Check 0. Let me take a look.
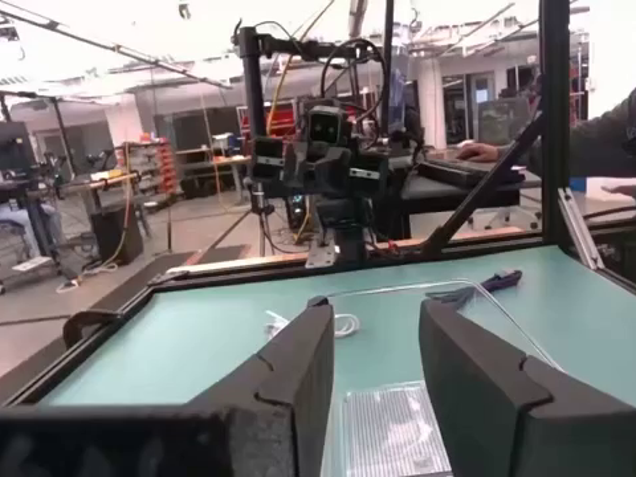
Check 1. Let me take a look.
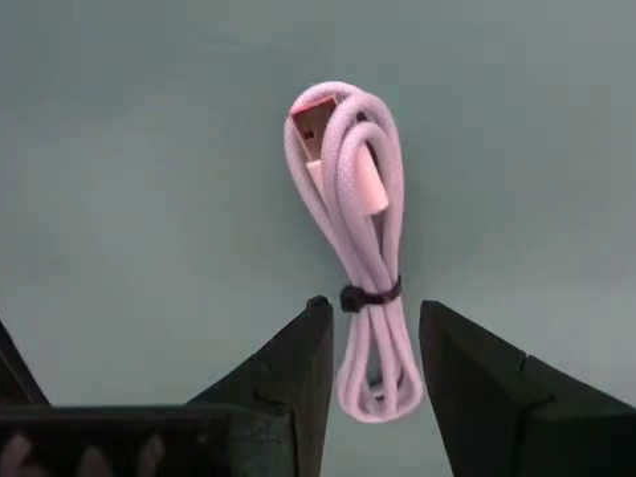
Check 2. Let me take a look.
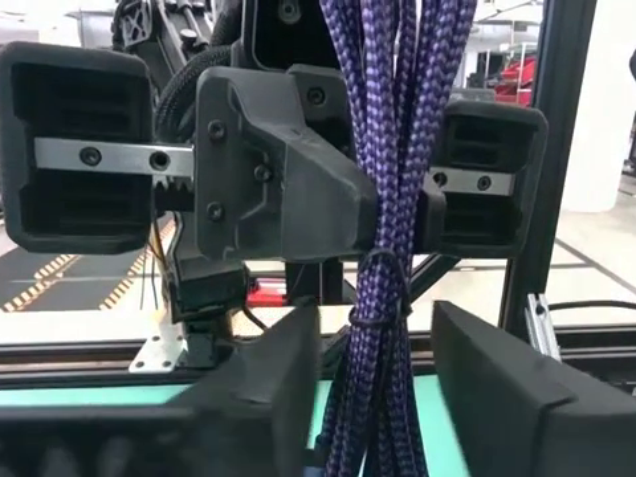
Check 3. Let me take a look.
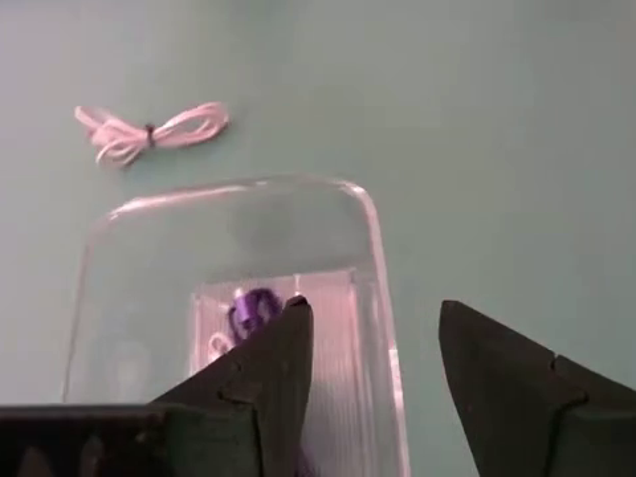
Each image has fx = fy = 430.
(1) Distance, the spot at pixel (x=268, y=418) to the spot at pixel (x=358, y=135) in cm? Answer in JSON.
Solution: {"value_cm": 30.4}
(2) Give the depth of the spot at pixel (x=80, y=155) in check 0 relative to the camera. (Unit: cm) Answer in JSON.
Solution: {"value_cm": 439.5}
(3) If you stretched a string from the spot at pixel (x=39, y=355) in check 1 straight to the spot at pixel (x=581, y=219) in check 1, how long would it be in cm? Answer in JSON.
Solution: {"value_cm": 19.7}
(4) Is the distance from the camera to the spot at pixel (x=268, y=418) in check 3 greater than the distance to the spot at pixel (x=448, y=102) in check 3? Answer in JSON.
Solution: {"value": false}
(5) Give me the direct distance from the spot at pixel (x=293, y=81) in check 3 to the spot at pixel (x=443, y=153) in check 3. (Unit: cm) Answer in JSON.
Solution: {"value_cm": 14.4}
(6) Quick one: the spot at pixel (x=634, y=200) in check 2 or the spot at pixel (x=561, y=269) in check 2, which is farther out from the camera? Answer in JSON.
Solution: {"value": "spot at pixel (x=634, y=200) in check 2"}
